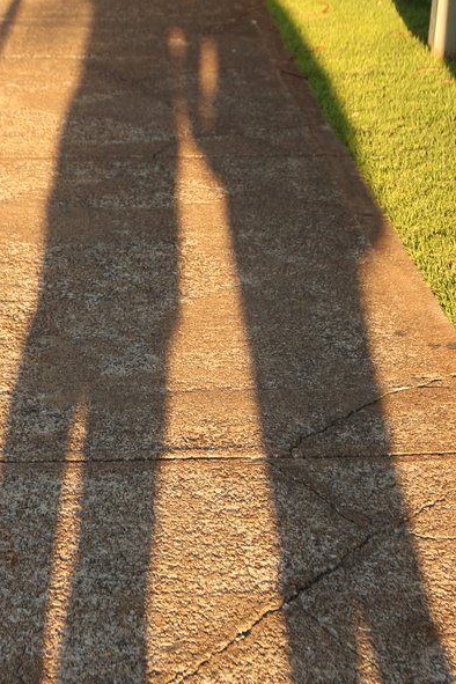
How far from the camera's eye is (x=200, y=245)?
5.01 meters

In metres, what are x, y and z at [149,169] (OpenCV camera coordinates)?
(-0.39, -0.86, 5.85)

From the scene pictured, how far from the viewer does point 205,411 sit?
380 cm

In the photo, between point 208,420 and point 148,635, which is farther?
point 208,420

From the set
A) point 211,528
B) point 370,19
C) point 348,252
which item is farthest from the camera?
point 370,19

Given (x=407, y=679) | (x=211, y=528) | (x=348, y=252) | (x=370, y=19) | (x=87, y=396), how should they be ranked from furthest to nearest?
(x=370, y=19)
(x=348, y=252)
(x=87, y=396)
(x=211, y=528)
(x=407, y=679)

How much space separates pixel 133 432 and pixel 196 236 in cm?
161

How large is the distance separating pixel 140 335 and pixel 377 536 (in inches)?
55.2

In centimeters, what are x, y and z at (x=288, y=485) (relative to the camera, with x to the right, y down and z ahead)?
(18, 42, 343)

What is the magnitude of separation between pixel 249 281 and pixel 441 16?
3415mm

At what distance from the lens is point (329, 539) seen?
320cm

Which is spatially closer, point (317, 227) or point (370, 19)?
point (317, 227)

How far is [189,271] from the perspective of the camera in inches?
188

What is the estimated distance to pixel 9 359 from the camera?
410 centimetres

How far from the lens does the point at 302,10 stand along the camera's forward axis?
858 cm

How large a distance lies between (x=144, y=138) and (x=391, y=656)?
399 centimetres

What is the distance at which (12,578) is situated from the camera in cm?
304

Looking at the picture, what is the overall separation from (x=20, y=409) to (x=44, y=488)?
48 cm

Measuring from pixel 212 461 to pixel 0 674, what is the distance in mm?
1036

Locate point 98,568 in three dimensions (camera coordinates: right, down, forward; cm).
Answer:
(-34, 60, 307)

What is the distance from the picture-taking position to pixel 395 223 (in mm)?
5189

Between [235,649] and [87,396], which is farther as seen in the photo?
[87,396]

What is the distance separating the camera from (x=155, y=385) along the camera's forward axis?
394 centimetres
